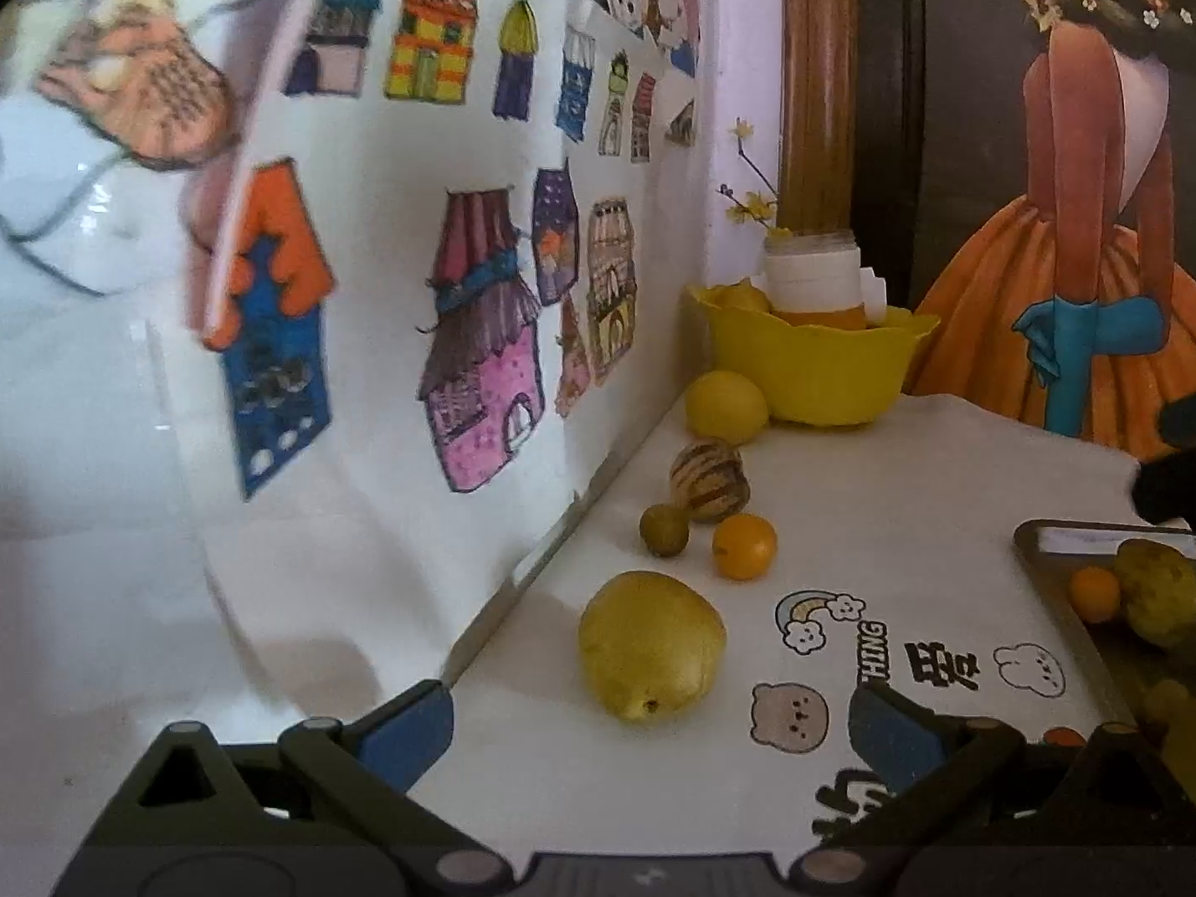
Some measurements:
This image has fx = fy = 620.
less depth (the pear at column 650, row 645 vs the tray at column 1055, row 542)	pear
estimated width of the pear at column 650, row 645 (cm)	5.3
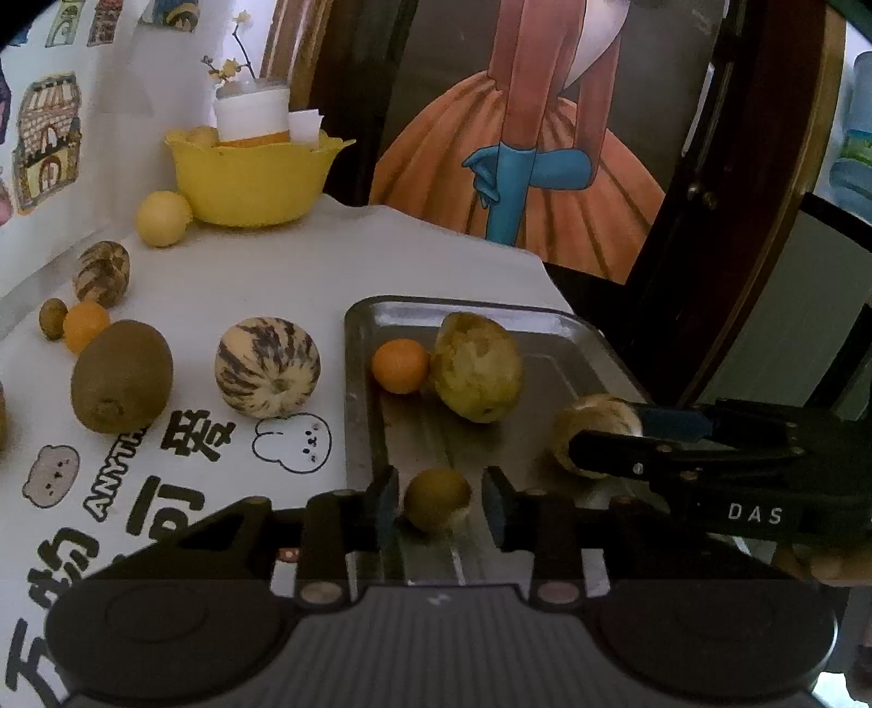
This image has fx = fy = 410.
less depth (the lemon at column 162, row 218 vs the small brown-green fruit at column 437, row 499)	small brown-green fruit
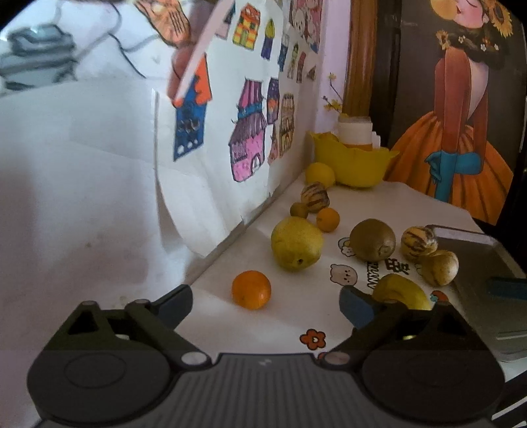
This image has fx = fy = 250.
less depth (the yellow pear at column 296, row 243 vs the orange at column 251, row 289)	orange
